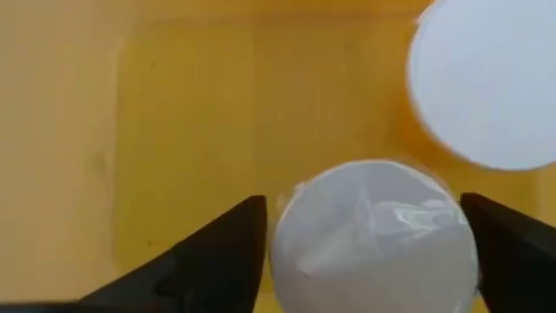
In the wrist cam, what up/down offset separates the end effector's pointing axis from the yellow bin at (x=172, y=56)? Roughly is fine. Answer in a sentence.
The TCP, moving up or down in the tool frame to center on the yellow bin, needs to go 33 millimeters up.
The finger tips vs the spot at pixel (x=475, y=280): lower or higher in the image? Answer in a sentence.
In the image, the finger tips appear higher than the spot at pixel (x=475, y=280).
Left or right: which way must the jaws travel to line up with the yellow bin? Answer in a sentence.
Relative to the end effector, the yellow bin falls on the left.
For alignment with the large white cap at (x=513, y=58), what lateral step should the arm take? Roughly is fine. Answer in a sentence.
Taken left-right from the claw, the large white cap at (x=513, y=58) is located 29 millimeters to the right.
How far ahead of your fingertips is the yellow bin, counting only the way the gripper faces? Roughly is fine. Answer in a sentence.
Ignoring sideways offset, the yellow bin is ahead of the fingertips along the approach axis by 68 millimeters.
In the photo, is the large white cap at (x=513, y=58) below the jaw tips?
No.
